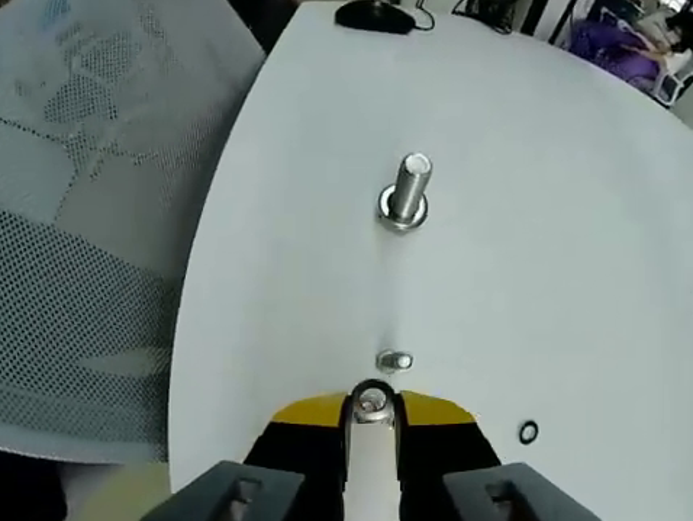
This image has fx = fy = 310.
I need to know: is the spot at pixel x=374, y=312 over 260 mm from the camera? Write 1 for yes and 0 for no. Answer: 0
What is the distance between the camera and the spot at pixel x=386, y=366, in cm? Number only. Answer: 19
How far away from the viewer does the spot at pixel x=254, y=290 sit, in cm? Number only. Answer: 21
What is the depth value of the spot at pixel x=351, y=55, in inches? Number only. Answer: 12
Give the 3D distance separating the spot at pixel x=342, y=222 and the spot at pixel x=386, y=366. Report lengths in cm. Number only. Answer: 11
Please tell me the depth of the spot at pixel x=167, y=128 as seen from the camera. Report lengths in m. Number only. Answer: 0.23
